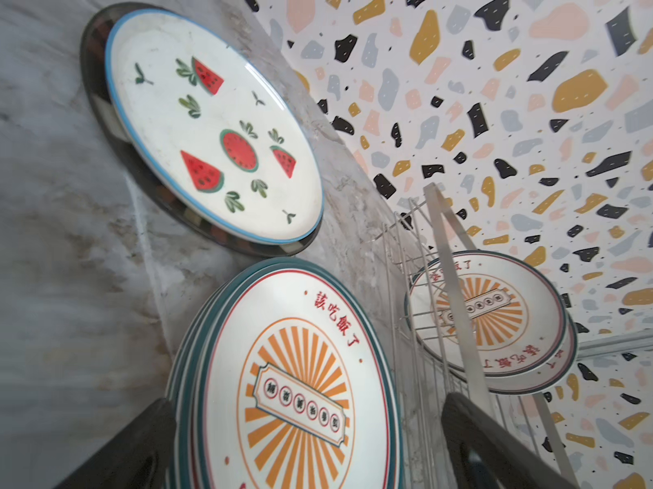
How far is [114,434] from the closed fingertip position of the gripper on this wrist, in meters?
0.10

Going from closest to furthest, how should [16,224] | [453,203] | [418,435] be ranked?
1. [16,224]
2. [418,435]
3. [453,203]

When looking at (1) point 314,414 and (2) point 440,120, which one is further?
(2) point 440,120

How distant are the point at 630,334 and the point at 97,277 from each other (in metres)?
1.08

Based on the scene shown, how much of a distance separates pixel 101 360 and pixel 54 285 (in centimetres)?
4.1

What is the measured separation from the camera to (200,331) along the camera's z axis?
5.40 inches

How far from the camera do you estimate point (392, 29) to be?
464 mm

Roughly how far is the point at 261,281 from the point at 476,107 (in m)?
0.51

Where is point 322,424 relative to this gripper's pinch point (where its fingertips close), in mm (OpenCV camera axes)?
(4, 66, 100)

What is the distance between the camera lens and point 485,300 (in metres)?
0.39

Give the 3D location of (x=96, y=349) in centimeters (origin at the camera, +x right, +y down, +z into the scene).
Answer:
(-11.6, 5.0, 12.8)

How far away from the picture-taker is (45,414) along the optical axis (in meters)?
0.11

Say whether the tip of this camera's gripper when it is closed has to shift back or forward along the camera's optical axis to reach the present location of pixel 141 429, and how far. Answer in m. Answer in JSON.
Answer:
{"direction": "back", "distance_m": 0.019}

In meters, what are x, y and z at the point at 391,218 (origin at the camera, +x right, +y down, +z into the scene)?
(0.131, -0.047, 0.579)

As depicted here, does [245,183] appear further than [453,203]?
No

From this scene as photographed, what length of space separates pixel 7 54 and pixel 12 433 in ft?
0.62

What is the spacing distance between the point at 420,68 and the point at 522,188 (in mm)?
304

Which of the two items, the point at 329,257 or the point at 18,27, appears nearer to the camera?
the point at 18,27

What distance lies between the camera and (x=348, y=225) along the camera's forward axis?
0.41 meters

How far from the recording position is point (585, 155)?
529mm

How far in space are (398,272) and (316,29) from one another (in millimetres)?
411

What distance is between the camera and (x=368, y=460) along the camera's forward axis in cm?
20.6

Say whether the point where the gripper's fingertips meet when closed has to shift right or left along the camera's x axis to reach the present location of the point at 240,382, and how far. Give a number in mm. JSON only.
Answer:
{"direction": "left", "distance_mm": 43}

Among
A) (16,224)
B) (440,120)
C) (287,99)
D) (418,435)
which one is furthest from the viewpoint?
(440,120)

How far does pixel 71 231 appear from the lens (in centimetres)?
14.0

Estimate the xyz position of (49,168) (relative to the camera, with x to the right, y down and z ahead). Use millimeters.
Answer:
(-153, -40, 143)

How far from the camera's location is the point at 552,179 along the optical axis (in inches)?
22.07
